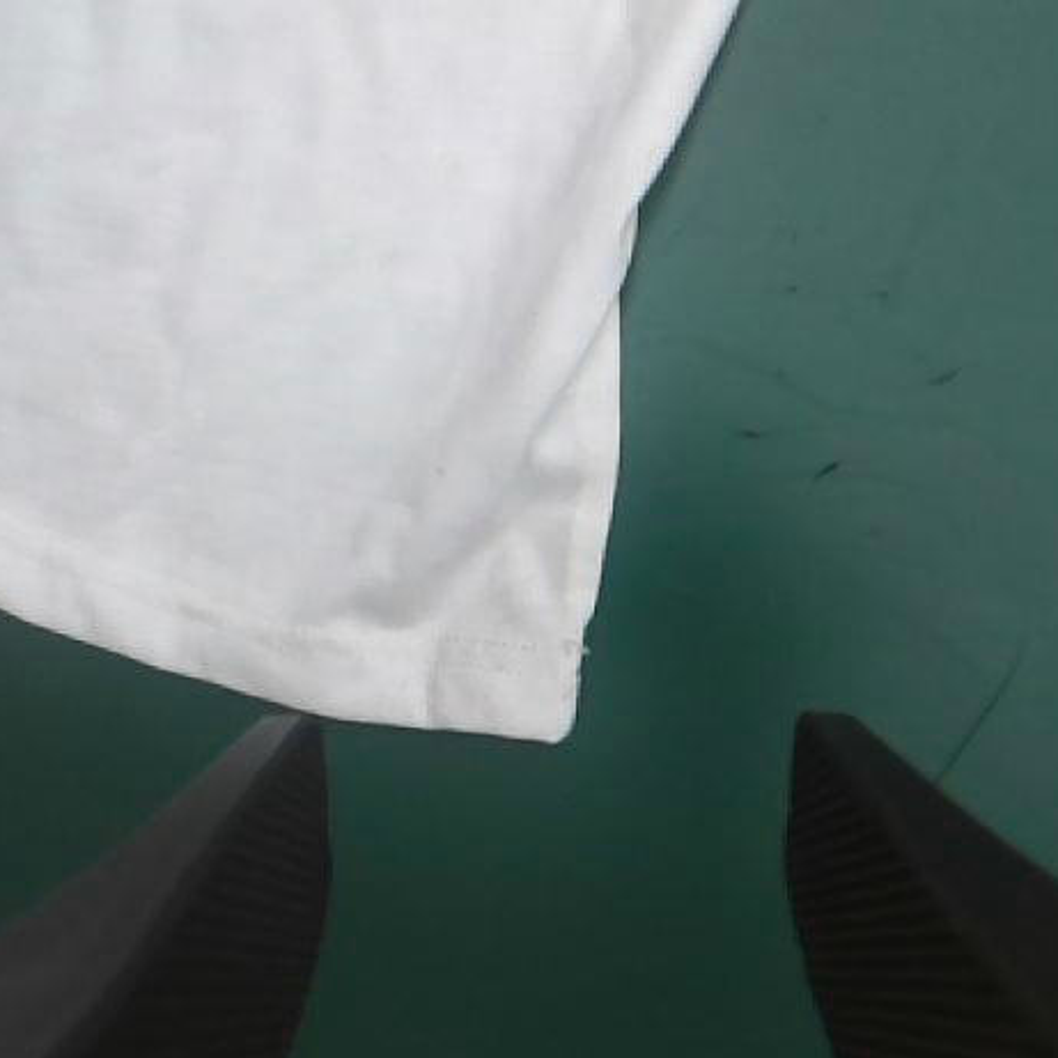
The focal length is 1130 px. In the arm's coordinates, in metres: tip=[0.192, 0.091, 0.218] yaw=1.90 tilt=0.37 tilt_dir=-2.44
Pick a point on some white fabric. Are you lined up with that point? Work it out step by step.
White fabric: pixel (209, 304)
Where the gripper would land: (624, 627)
Gap right in the picture ≈ -0.099 m
Gap up in the picture ≈ 0.073 m
Picture right, in the arm's axes = (cos(yaw), sin(yaw)) = (cos(1.90), sin(1.90)) = (-0.323, 0.946)
Picture up, in the arm's axes = (-sin(yaw), cos(yaw)) = (-0.946, -0.323)
Move = gap right × picture right + gap up × picture up = -0.099 × (-0.323, 0.946) + 0.073 × (-0.946, -0.323) = (-0.037, -0.117) m
New position = tip + move = (0.192, 0.091) + (-0.037, -0.117) = (0.155, -0.026) m
Length of the move = √((-0.037)² + (-0.117)²) = 0.123 m
Lined up (within 0.02 m)? 0.123 ≥ 0.02, so no
